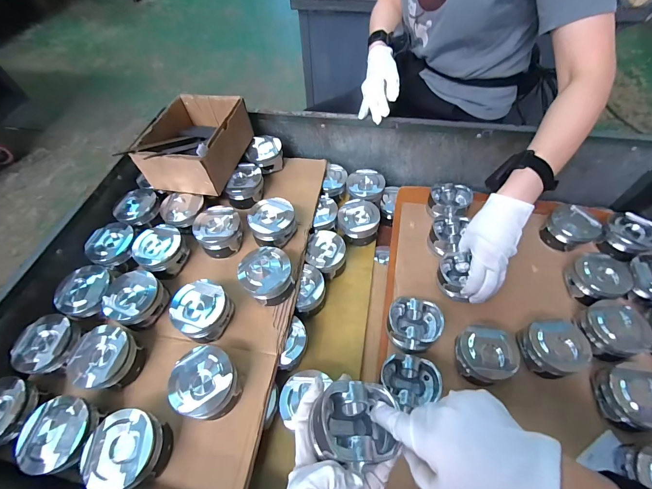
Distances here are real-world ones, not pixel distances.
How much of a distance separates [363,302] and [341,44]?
43.06 inches

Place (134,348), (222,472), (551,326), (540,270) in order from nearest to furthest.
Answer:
1. (222,472)
2. (134,348)
3. (551,326)
4. (540,270)

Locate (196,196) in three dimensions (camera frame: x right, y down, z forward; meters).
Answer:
(-0.256, -0.096, 0.607)

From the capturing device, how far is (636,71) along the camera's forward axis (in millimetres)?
1909

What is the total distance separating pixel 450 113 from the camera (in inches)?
29.39

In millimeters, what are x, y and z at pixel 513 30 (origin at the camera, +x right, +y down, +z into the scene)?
(370, -426, 623)

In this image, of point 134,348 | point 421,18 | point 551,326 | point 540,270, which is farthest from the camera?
point 421,18

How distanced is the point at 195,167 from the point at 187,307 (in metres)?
0.236

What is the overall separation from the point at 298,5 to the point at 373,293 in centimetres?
116.3

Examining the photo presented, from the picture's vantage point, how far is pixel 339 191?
70.7cm

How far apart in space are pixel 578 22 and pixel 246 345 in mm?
706

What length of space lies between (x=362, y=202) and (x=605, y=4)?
0.469 meters

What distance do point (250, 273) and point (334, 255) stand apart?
0.547ft

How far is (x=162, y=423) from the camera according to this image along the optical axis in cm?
42.5

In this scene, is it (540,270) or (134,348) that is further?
(540,270)

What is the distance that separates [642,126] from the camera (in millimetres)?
1612

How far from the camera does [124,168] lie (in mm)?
644

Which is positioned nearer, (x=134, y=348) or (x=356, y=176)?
(x=134, y=348)

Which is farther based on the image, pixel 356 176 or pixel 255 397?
pixel 356 176

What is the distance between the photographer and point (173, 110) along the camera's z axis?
63.6 cm

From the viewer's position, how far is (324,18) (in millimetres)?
1171

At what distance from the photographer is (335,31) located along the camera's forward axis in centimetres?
119.0

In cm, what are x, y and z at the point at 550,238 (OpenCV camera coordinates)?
(44.9, -1.3, 64.3)
